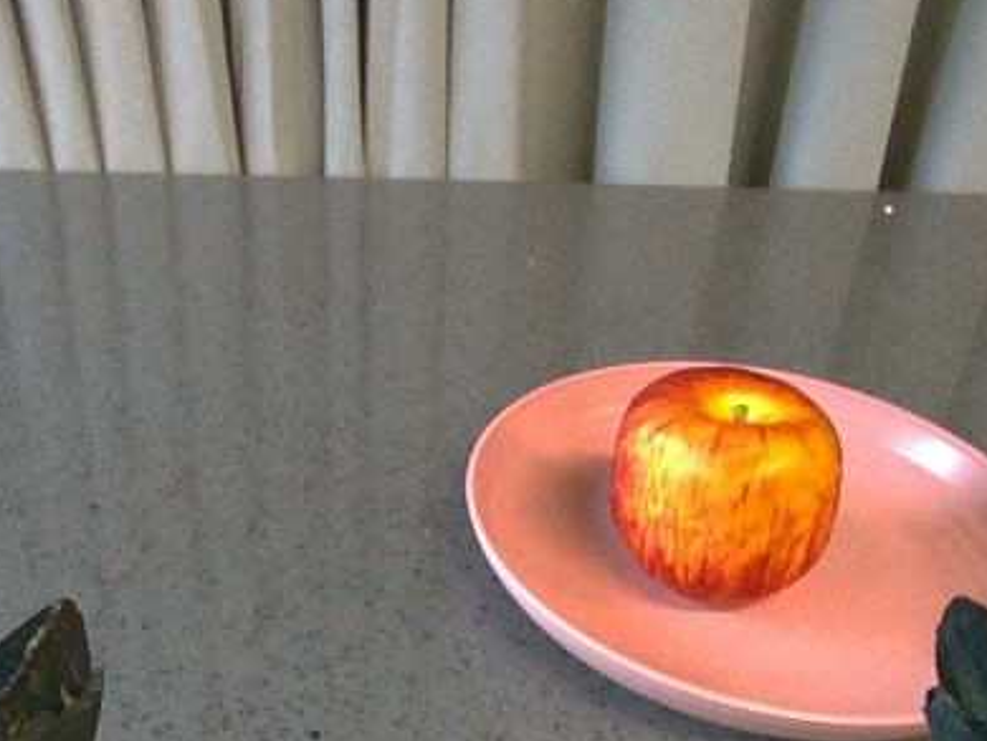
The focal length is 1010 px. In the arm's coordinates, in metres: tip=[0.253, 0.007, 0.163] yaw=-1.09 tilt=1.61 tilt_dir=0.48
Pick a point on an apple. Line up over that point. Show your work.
Apple: pixel (727, 456)
Where the gripper would land: below the image
Error right in the image ~ 0.089 m
Error up in the image ~ 0.170 m
Image right, in the arm's axes = (cos(yaw), sin(yaw)) = (cos(-1.09), sin(-1.09)) = (0.462, -0.887)
Image up, in the arm's axes = (-sin(yaw), cos(yaw)) = (0.887, 0.462)
Move = error right * image right + error up * image up = 0.089 * (0.462, -0.887) + 0.170 * (0.887, 0.462) = (0.192, 0.000) m
Target = tip + move = (0.253, 0.007) + (0.192, 0.000) = (0.445, 0.007) m
Length of the move = sqrt(0.192**2 + 0.000**2) = 0.192 m
Lined up already (within 0.02 m)? 0.192 >= 0.02, so no
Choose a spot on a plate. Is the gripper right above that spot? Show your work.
Plate: pixel (828, 658)
Where the gripper would land: below the image
Error right in the image ~ 0.128 m
Error up in the image ~ 0.157 m
Image right, in the arm's axes = (cos(yaw), sin(yaw)) = (cos(-1.09), sin(-1.09)) = (0.462, -0.887)
Image up, in the arm's axes = (-sin(yaw), cos(yaw)) = (0.887, 0.462)
Move = error right * image right + error up * image up = 0.128 * (0.462, -0.887) + 0.157 * (0.887, 0.462) = (0.198, -0.041) m
Target = tip + move = (0.253, 0.007) + (0.198, -0.041) = (0.451, -0.034) m
Length of the move = sqrt(0.198**2 + (-0.041)**2) = 0.202 m
Lined up (within 0.02 m)? 0.202 >= 0.02, so no
